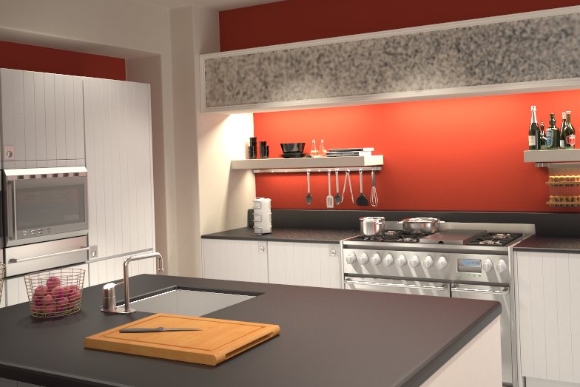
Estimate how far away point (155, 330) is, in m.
2.328
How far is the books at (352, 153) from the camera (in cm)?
564.4
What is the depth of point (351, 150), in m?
5.642
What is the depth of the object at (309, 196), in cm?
597.8
